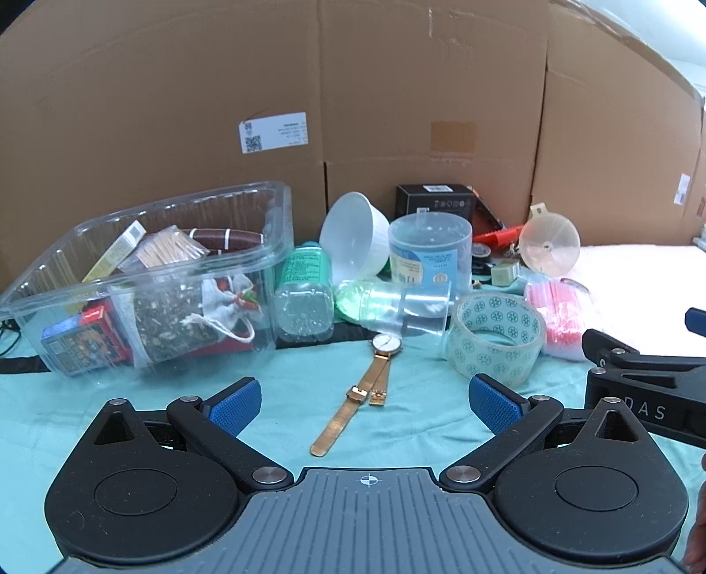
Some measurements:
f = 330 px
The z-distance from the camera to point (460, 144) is 39.8 cm.
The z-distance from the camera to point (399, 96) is 34.4 cm.
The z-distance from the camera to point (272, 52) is 27.9 cm.
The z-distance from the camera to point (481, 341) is 24.8 cm.
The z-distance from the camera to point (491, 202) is 46.3 cm.
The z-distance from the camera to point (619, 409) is 7.3 cm.
